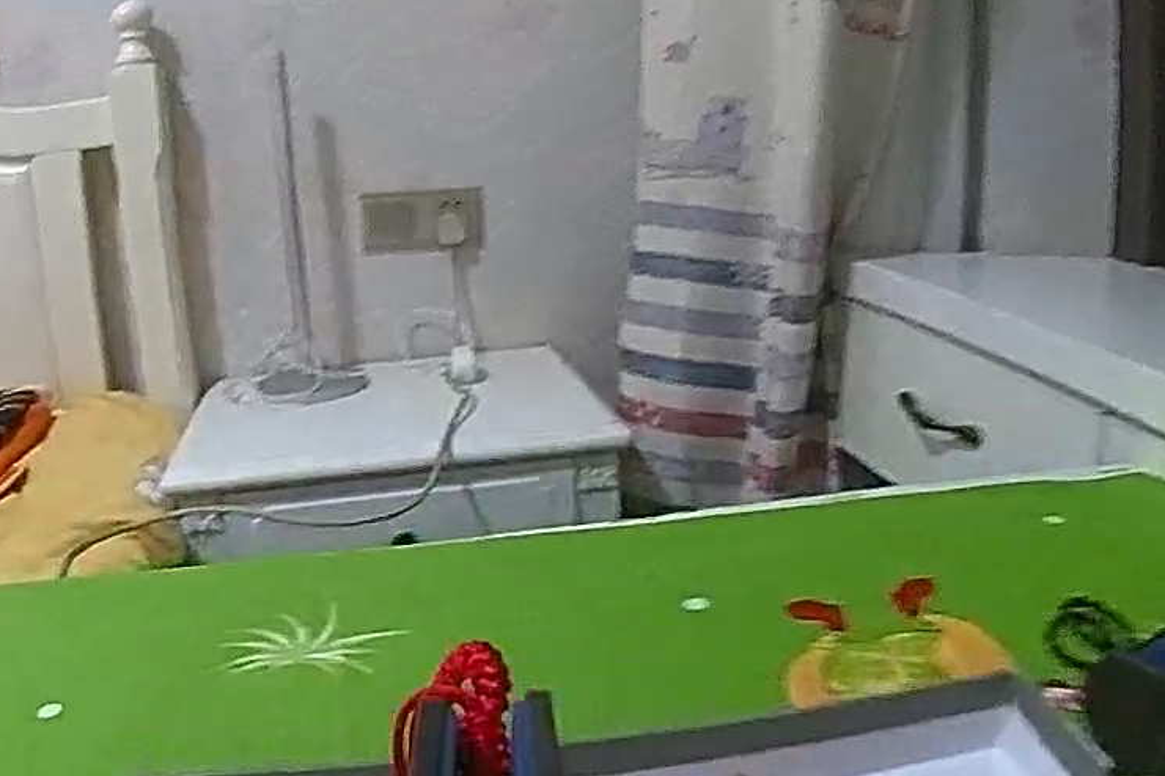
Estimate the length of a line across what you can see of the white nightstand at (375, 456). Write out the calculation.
Real span ≈ 51.8 cm
Edges: (163, 481), (625, 428)
Span in pixels = √((625 - 163)² + (481 - 428)²) = 465 px
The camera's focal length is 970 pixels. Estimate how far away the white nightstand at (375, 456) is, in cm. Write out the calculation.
Distance = focal length × real span / span in pixels = 970 × 51.8 / 465 = 108.1 cm
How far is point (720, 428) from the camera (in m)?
1.088
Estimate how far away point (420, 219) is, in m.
1.343
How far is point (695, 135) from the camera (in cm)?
104.9
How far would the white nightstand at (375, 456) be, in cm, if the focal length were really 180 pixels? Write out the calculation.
Distance = focal length × real span / span in pixels = 180 × 51.8 / 465 = 20.1 cm
